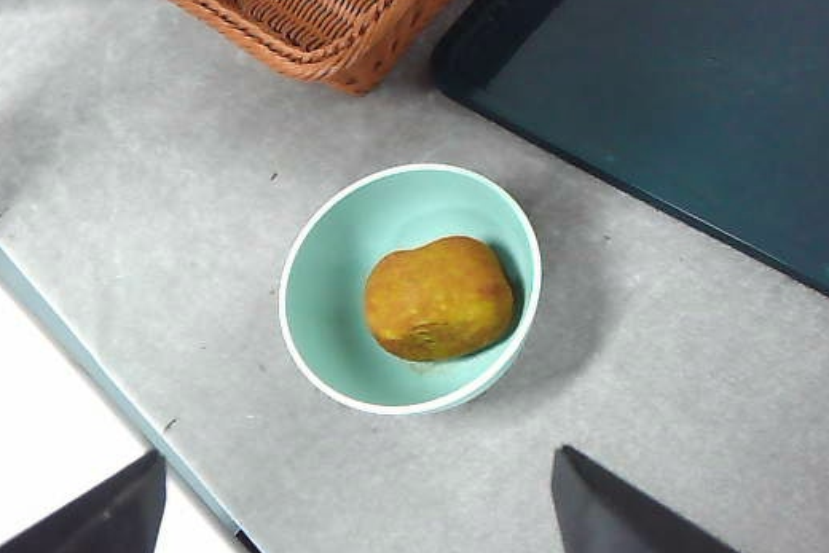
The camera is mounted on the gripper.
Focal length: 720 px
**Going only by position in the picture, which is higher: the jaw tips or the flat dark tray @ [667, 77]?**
the flat dark tray @ [667, 77]

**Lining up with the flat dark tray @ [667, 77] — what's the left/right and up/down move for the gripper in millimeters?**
158 millimeters right; 44 millimeters up

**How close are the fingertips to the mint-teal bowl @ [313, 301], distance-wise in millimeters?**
223 millimeters

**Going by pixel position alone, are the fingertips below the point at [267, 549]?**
no

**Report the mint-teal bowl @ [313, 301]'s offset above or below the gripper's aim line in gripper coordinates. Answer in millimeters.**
53 millimeters down

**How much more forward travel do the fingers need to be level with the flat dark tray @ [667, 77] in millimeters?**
283 millimeters

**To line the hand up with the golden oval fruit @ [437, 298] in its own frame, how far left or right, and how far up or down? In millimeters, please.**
34 millimeters right; 41 millimeters down

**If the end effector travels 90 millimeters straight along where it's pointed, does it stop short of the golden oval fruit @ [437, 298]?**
yes

